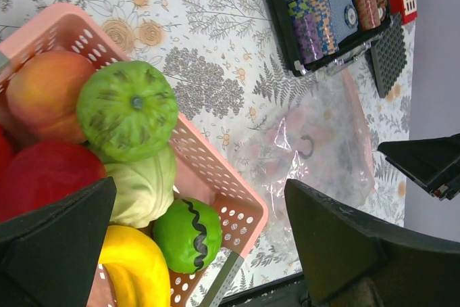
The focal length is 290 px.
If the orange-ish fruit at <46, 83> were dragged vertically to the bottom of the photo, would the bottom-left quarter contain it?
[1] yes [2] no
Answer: [1] yes
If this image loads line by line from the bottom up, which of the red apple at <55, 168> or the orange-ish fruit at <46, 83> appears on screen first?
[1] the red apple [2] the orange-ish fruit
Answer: [1] the red apple
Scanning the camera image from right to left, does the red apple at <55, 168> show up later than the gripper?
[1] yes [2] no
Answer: [1] yes
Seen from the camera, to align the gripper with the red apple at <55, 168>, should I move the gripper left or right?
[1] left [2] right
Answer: [1] left
